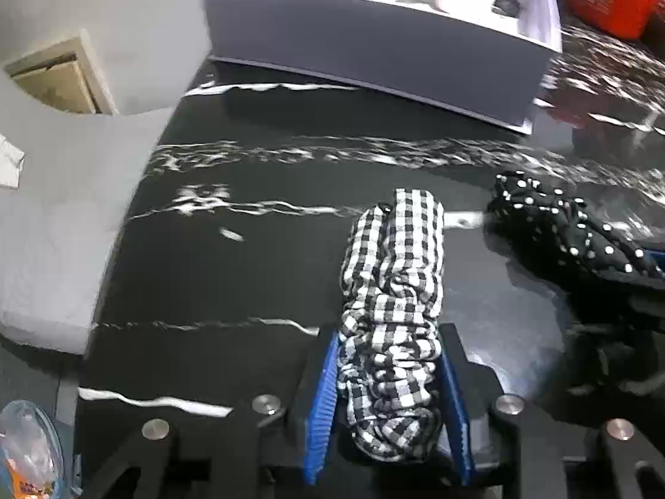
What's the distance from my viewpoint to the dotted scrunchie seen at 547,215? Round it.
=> About 6 inches.
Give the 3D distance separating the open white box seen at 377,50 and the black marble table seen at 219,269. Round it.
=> approx 6 inches
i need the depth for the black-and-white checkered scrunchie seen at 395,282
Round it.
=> Somewhere near 5 inches.
